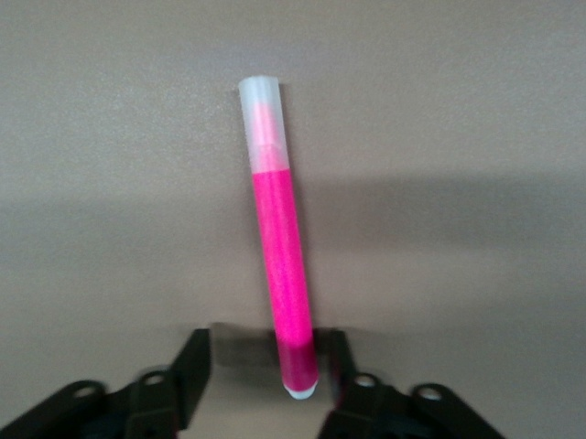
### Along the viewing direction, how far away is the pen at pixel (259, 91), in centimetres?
around 12.8 cm

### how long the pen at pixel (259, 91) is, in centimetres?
around 12.9 cm

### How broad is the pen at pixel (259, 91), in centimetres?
around 1.4 cm

